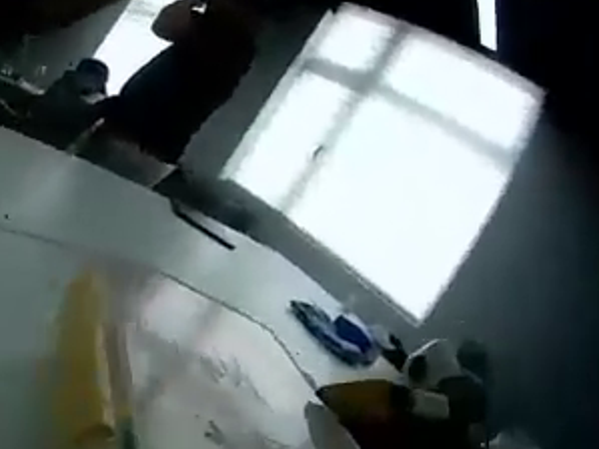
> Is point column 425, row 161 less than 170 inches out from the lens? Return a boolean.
True
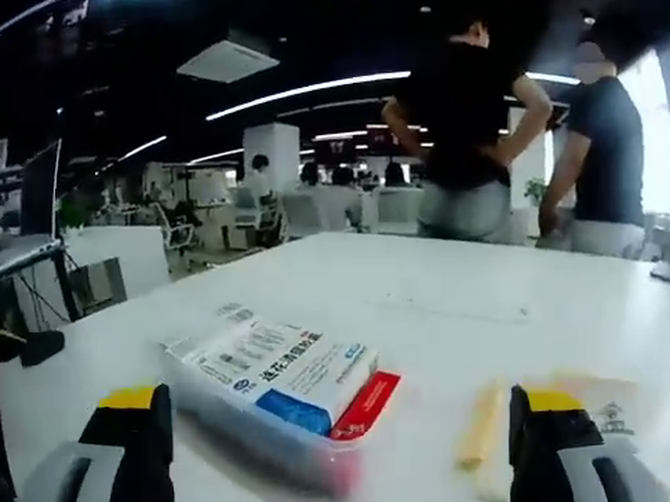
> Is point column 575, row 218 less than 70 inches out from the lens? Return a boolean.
True
